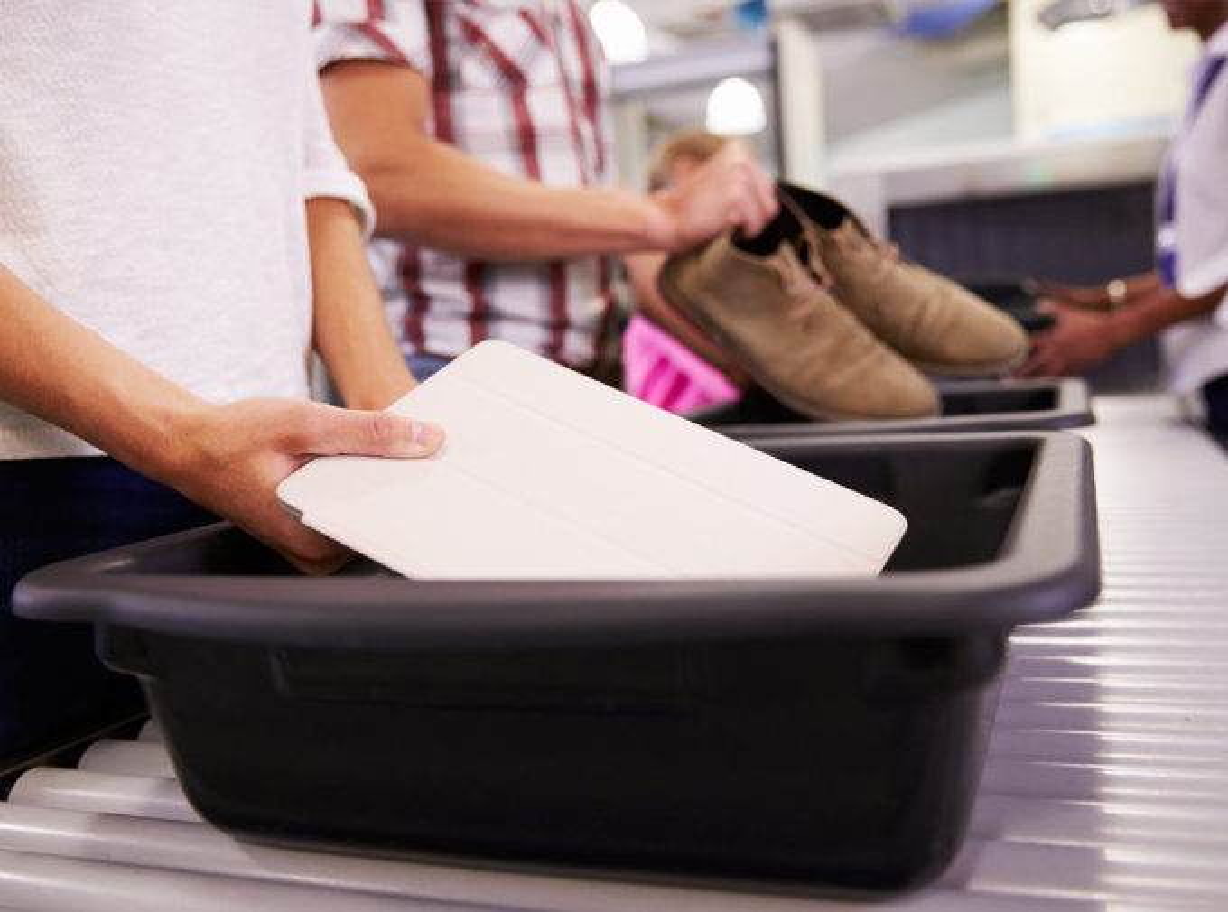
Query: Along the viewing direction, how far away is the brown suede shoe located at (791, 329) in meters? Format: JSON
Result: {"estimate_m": 1.25}
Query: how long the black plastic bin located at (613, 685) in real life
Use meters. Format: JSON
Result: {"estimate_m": 0.47}
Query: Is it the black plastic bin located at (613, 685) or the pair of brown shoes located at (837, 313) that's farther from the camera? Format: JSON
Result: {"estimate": "pair of brown shoes"}
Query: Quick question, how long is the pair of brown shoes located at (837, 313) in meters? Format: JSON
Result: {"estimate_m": 0.28}
